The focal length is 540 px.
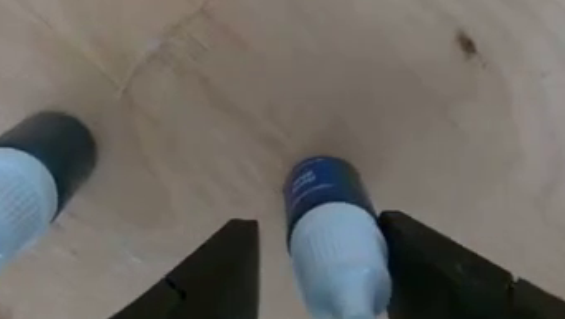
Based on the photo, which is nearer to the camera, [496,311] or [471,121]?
[496,311]

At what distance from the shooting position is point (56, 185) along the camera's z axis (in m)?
0.097

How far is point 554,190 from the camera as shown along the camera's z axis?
5.17 inches

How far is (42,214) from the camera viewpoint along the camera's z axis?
9.0 cm

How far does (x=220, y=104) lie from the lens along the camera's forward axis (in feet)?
0.387

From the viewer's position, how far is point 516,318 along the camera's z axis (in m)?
0.065

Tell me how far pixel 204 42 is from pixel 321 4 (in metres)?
0.026

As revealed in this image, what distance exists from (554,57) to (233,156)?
0.075m

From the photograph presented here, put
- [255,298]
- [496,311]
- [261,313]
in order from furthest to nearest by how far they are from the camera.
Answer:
1. [261,313]
2. [255,298]
3. [496,311]

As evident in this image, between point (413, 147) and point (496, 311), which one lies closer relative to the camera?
point (496, 311)

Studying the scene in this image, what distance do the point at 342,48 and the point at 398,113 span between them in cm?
2.0

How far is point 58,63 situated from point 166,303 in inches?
2.71

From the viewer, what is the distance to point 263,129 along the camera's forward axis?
121mm

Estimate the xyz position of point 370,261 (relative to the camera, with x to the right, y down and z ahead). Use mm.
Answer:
(14, 16, 86)

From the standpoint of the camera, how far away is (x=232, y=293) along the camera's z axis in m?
0.071

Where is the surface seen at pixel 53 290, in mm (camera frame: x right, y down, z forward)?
(-57, 32, 132)

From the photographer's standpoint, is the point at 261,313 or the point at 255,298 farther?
the point at 261,313

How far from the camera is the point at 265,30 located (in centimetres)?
11.3

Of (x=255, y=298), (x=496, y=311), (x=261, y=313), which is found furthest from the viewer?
(x=261, y=313)

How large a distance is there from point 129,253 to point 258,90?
5.1cm

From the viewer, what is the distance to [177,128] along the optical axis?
0.391ft

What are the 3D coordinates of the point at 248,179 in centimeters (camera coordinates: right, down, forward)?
(-0.8, 0.5, 12.5)
